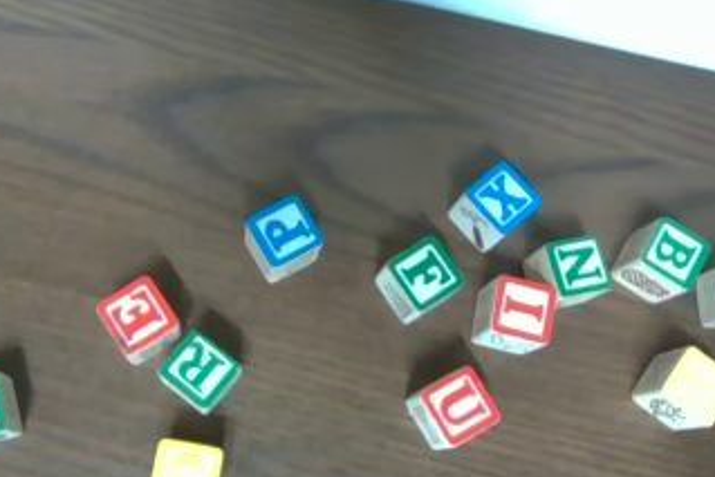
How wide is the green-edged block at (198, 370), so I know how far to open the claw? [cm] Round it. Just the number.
3
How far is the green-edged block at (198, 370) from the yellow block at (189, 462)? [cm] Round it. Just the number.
4
